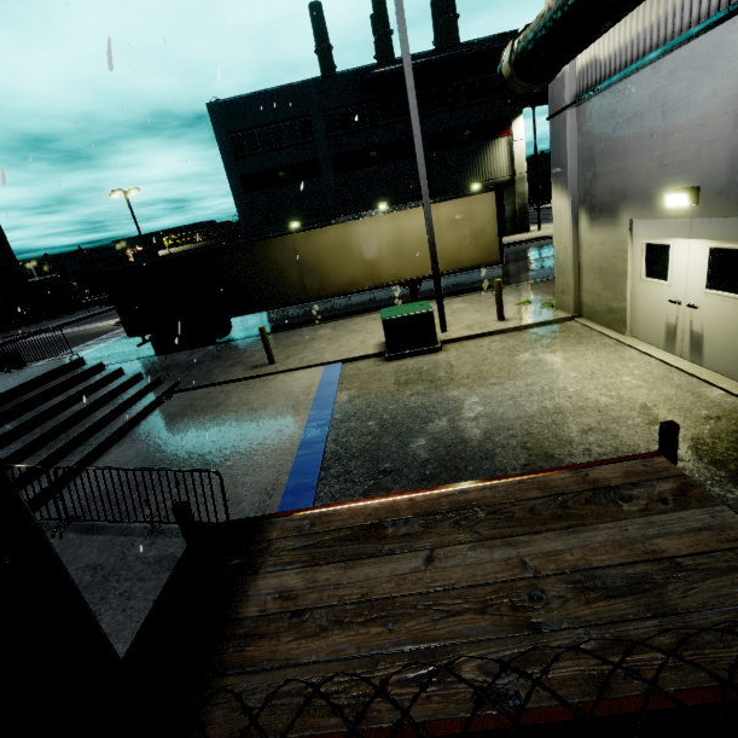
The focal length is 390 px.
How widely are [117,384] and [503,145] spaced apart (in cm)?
3380

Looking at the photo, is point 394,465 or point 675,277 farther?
point 675,277

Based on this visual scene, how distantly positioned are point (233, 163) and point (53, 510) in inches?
1294

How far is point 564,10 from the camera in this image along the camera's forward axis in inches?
231

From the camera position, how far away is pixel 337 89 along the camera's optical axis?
30.5m

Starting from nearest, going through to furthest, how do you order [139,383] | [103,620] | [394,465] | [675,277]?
[103,620] → [394,465] → [675,277] → [139,383]

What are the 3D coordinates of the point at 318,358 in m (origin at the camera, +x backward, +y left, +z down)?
(-11.34, 1.49, -0.33)

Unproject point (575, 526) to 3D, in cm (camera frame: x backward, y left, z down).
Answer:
(-164, -87, 66)

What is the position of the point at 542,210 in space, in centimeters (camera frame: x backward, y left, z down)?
(-6802, -3085, -2813)

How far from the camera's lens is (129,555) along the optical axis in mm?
4757

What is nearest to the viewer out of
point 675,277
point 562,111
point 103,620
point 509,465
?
point 103,620

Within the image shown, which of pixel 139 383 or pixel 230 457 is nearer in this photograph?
pixel 230 457

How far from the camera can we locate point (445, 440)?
628 cm

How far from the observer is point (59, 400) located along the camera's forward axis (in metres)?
9.28

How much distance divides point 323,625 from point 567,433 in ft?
17.6

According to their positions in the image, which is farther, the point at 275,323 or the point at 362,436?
the point at 275,323

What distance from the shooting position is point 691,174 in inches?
238

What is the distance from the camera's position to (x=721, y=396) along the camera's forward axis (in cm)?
588

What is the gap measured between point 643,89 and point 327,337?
9884mm

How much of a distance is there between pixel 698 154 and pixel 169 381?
13476mm

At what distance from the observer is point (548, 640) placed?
125 cm

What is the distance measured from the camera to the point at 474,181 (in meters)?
32.8

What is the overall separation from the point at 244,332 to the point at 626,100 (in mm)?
15910
